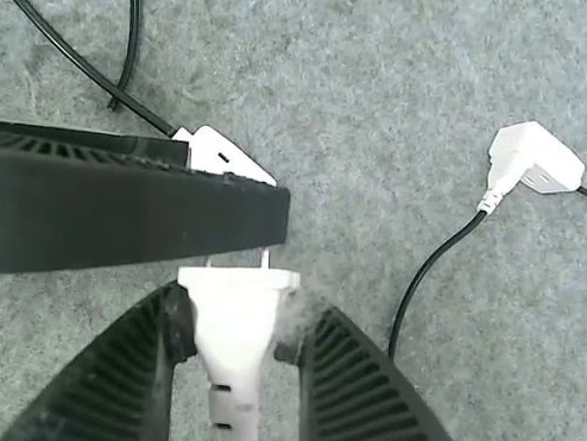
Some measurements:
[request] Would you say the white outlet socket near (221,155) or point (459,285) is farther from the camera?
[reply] point (459,285)
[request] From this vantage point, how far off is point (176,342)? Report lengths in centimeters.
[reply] 11.1cm
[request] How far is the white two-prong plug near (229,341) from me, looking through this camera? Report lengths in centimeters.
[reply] 11.2cm
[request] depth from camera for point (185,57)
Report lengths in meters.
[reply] 0.282m
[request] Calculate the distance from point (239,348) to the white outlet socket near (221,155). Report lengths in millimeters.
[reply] 170mm
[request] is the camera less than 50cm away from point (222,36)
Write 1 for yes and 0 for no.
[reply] 1
